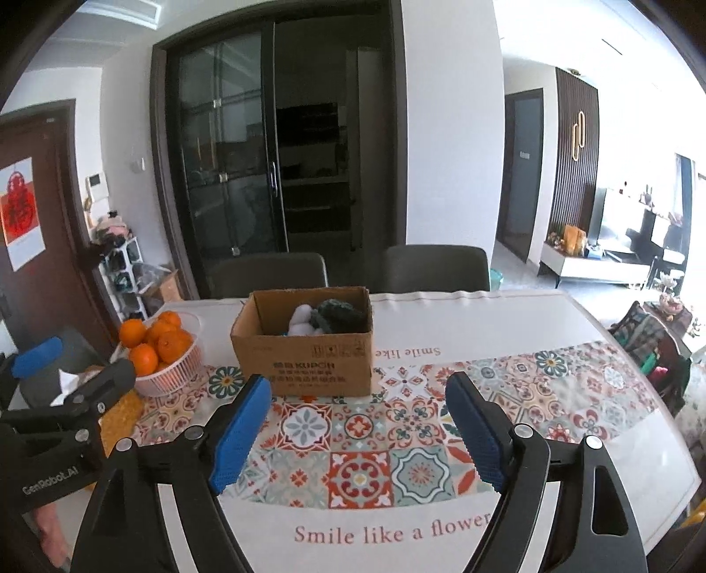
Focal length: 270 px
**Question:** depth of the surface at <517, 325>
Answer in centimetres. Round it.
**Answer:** Approx. 64 cm

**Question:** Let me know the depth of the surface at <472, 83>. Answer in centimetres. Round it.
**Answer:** Approx. 104 cm

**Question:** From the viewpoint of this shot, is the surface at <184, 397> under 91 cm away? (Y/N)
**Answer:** Y

